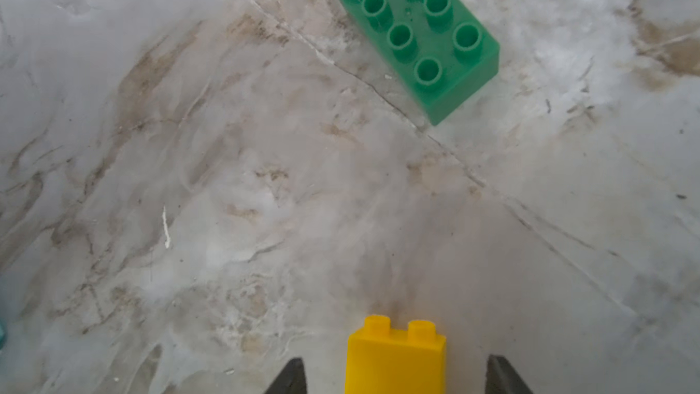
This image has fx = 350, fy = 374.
<question>left shift needed to align gripper with the green eight-stud brick at (434, 42)? True or false?</question>
<answer>false</answer>
<question>How far off is the yellow brick at (396, 362) from whoever took this picture? Tell me briefly.</question>
<answer>About 11.2 centimetres from the camera.</answer>
<question>Determine if the end effector, advanced 8.2 centimetres along its pointing direction, would still be short of the green eight-stud brick at (434, 42). True or false?</question>
<answer>false</answer>
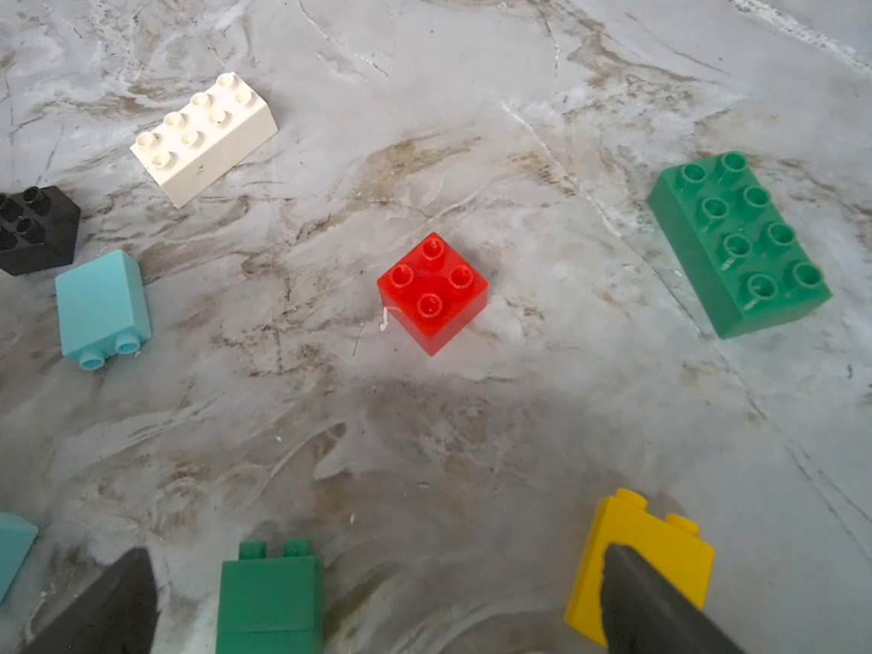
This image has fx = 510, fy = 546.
<question>left shift needed to align gripper with the yellow brick at (667, 541)? True or false?</question>
<answer>false</answer>
<question>How far off is the white brick at (207, 137) from whoever took this picture? Tell me briefly.</question>
<answer>About 24.7 centimetres from the camera.</answer>
<question>Determine if the end effector, advanced 20 centimetres along its pointing direction, would still be short of the square light blue brick at (101, 292). True or false?</question>
<answer>false</answer>
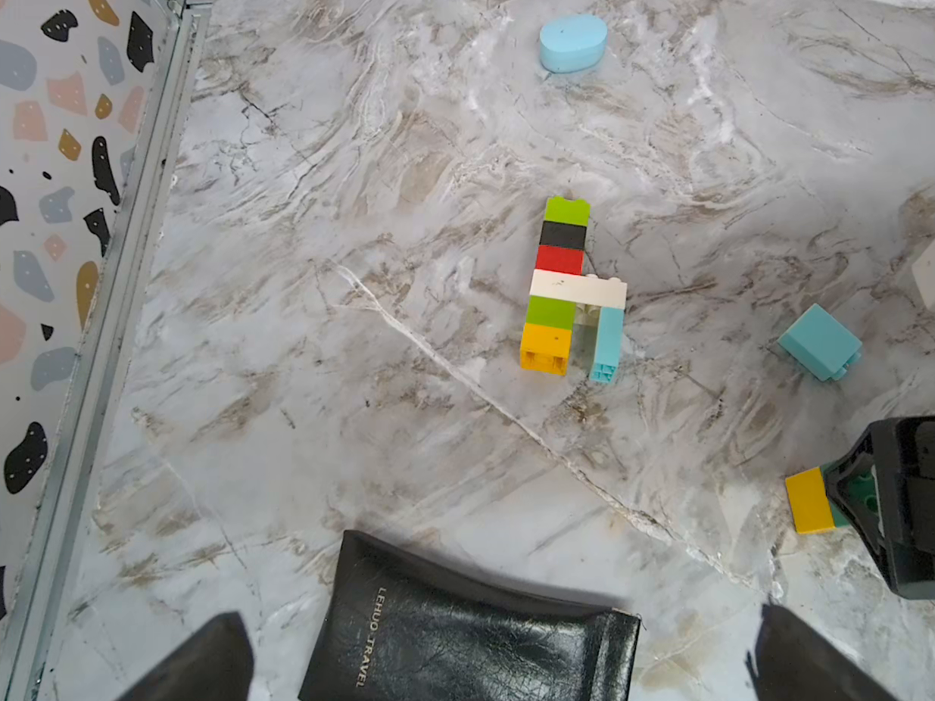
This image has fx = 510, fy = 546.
<question>How far off is the black leather pouch at (491, 671) from whoever took this picture? Tell me briefly.</question>
<answer>About 27.8 centimetres from the camera.</answer>
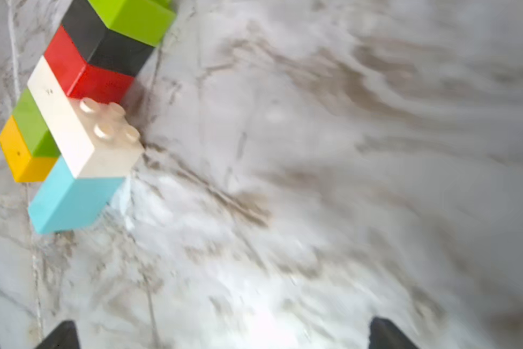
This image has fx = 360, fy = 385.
<question>How far off is the light blue brick at (67, 204) from whoever took this picture? Tell me briefly.</question>
<answer>About 17.7 centimetres from the camera.</answer>
